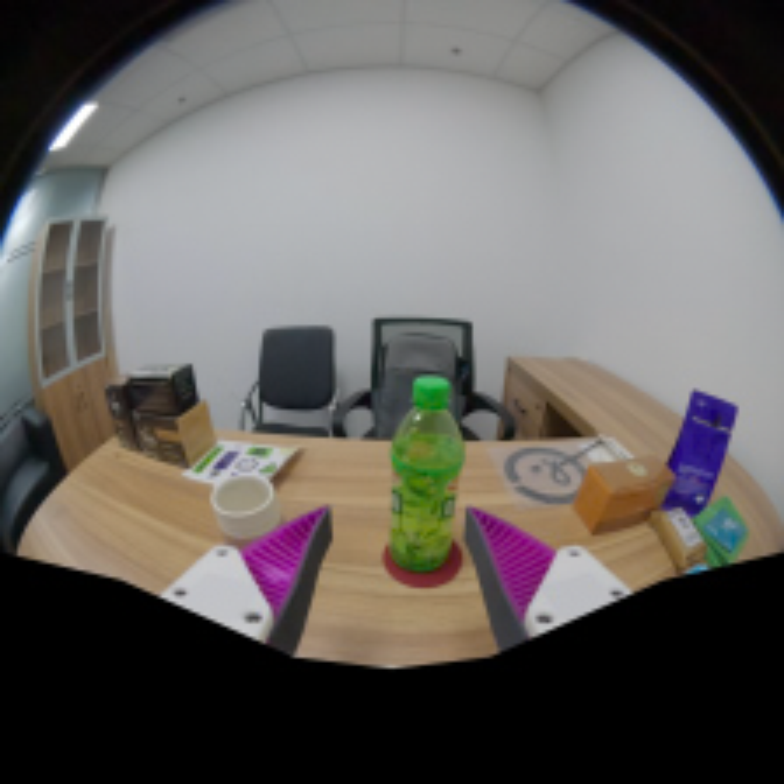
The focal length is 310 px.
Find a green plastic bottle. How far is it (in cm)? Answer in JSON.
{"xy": [425, 481], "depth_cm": 23.2}
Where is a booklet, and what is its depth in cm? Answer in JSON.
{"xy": [239, 460], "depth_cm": 47.3}
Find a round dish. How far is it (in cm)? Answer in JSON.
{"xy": [544, 467], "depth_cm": 46.3}
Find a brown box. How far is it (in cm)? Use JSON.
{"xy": [155, 414], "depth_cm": 40.2}
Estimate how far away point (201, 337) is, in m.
1.59
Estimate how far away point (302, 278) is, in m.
1.49
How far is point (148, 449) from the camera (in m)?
0.43
